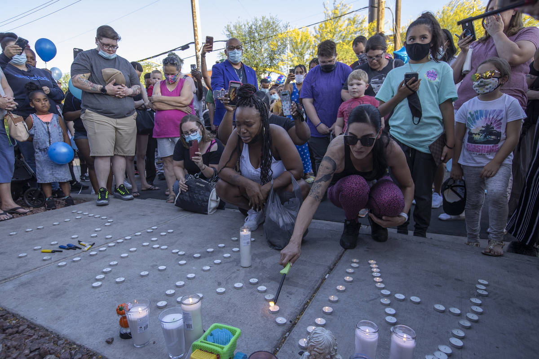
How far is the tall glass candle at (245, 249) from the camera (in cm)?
244.3
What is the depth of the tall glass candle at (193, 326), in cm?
157.7
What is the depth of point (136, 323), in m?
1.60
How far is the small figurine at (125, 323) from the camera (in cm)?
169.1
